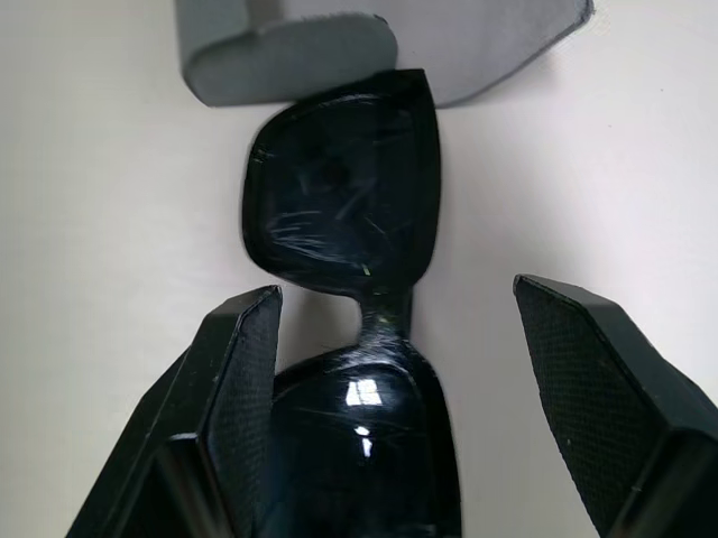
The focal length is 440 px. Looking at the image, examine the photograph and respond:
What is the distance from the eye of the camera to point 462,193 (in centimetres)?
14.2

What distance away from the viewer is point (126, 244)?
0.12 m

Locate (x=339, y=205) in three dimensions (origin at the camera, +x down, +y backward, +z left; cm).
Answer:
(-1.7, -12.3, 0.4)

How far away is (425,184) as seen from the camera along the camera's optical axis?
12.6 centimetres

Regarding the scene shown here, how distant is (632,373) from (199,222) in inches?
4.19

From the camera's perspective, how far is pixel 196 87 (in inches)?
4.65

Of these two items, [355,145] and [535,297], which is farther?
[355,145]

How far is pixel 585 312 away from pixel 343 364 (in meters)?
0.06

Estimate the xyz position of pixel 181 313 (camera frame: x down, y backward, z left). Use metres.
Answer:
(0.012, -0.116, 0.046)

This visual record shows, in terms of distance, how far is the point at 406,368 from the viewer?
0.11m

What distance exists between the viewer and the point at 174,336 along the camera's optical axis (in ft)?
0.38

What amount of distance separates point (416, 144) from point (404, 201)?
0.060 feet

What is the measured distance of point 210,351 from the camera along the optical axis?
68 millimetres

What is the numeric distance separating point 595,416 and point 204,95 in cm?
12.0

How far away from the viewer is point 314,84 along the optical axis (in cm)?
12.6

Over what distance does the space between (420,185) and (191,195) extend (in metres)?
0.07

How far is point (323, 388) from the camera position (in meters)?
0.11

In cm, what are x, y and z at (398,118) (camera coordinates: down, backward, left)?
(-4.4, -12.8, -1.3)

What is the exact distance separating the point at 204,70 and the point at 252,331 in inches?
2.85

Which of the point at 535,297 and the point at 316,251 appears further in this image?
the point at 316,251
